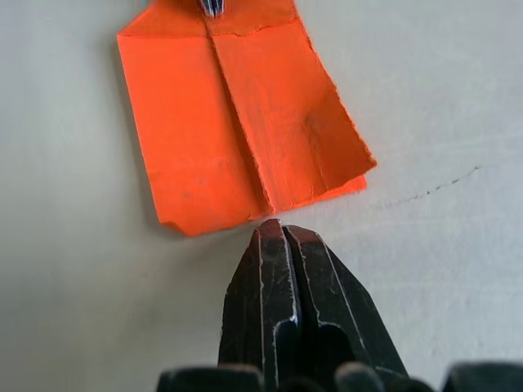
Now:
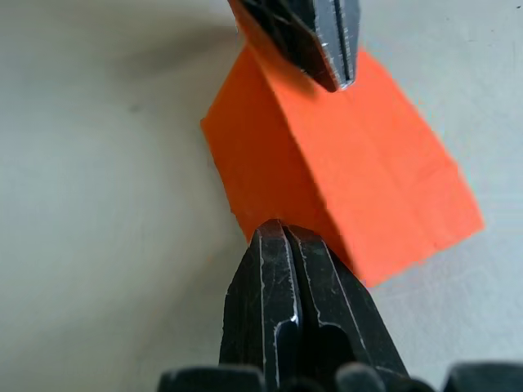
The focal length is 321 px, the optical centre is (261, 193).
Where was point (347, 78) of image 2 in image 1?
moved
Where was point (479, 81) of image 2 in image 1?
out of view
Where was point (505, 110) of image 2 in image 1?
out of view
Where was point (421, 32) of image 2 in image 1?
out of view
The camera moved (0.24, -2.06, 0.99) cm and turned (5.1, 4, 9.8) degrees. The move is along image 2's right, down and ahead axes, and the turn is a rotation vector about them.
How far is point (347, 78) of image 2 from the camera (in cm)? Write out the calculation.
Match in image 1: it moved, so can't triangulate
Depth by eye ~ 9.5 cm
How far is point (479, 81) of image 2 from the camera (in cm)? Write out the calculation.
Match in image 1: out of view, so can't triangulate
Depth by eye ~ 13.9 cm
